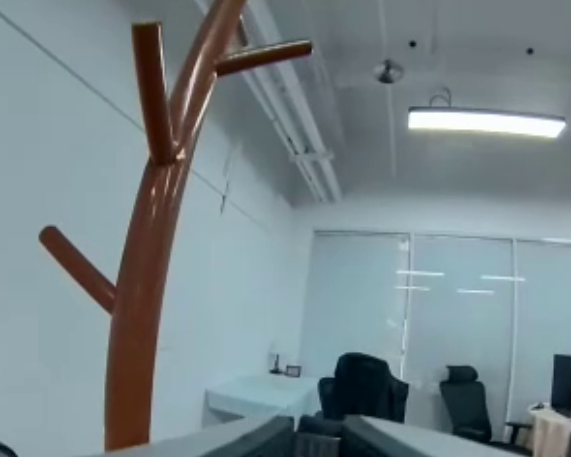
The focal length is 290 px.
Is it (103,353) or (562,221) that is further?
(562,221)

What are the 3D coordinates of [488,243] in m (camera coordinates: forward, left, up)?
(2.653, -2.138, -0.101)

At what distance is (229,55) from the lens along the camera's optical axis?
0.250 meters

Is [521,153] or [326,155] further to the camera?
[521,153]

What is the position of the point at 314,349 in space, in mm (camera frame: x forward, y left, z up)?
(2951, -299, -1302)

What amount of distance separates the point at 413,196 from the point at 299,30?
202.5 centimetres

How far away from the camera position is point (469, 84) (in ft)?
7.439

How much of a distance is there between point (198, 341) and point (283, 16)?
260.5cm

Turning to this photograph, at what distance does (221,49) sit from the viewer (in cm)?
24.9

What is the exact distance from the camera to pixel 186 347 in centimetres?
176.4

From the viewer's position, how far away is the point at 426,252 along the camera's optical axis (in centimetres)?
285.3

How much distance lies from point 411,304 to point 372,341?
56.0 cm

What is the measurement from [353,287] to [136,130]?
245.0cm

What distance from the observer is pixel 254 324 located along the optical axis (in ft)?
8.540

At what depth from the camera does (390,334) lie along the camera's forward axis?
8.952 feet

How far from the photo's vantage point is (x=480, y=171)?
288.5cm

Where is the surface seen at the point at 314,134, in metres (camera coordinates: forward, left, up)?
(2.249, -0.216, 0.735)

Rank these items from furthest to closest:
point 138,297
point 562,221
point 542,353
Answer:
1. point 562,221
2. point 542,353
3. point 138,297

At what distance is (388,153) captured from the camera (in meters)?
3.321

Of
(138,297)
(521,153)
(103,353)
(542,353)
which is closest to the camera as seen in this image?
(138,297)

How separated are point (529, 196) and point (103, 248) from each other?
381.5cm

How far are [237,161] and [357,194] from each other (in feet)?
5.074
